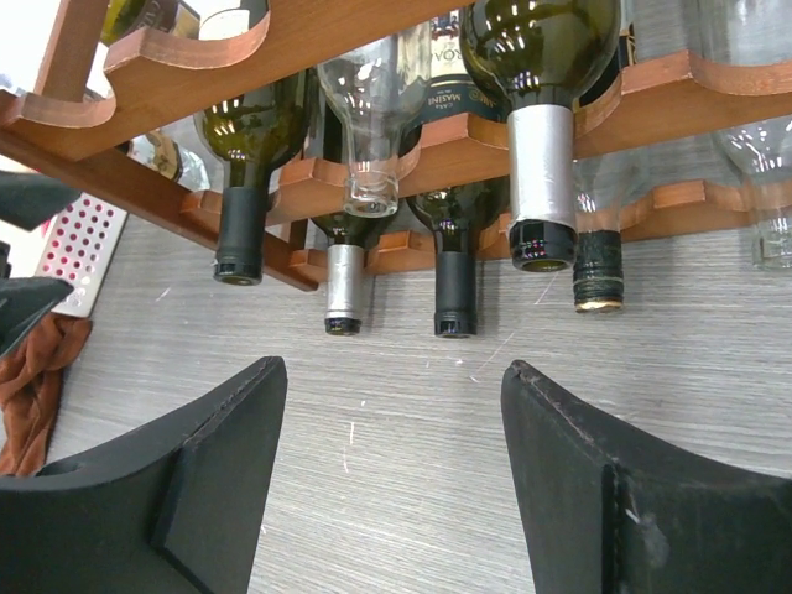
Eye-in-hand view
**After going 0.17 meters forward, am I still short of the wine rack near <678, 95>? (yes/no)**
No.

**Side offset from my fingertips to the wine rack near <678, 95>? In m, please. A rough figure will do. Answer in a sentence.**
Relative to the jaws, the side-to-side position of the wine rack near <678, 95> is 0.12 meters right.

**How far must the arm move sideways so the gripper is aligned with the bottle near <536, 42>? In m, please. A rough figure will do. Answer in a sentence.**
The arm's lateral step to align the jaws with the bottle near <536, 42> is 0.06 meters right.

**How far forward must the end effector still travel before its fingertips come level with the bottle near <536, 42>? In m, please. A rough figure will do. Answer in a sentence.**
For the fingertips to be even with the bottle near <536, 42>, the arm must advance 0.15 meters.

